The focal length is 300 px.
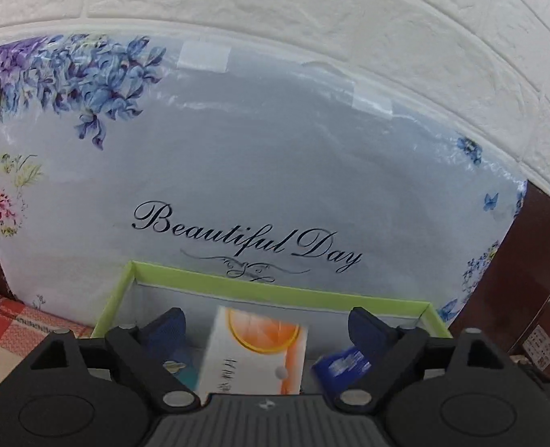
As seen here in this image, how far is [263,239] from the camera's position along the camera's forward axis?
0.702ft

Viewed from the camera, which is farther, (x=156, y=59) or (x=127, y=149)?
(x=127, y=149)

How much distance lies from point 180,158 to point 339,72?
4.60 inches

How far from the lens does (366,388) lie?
0.062 metres

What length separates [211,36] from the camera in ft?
0.533

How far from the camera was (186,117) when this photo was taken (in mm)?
168

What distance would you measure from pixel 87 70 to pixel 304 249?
0.643 feet

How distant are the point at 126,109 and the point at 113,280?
0.464 feet

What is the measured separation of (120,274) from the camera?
221 mm

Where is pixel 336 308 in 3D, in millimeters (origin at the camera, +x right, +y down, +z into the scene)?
(53, 73, 248)

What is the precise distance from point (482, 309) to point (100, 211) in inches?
15.72

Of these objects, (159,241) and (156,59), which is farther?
(159,241)

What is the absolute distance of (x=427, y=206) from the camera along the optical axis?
210 millimetres

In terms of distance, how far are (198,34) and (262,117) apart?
72mm

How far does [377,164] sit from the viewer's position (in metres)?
0.192

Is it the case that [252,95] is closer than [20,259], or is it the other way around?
[252,95]

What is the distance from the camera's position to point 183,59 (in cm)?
15.2

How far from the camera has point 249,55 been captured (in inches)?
6.31

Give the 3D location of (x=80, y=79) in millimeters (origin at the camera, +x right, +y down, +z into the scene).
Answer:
(-122, -94, 145)

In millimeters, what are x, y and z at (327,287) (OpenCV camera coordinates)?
(43, 52, 241)

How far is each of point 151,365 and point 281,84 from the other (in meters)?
0.158
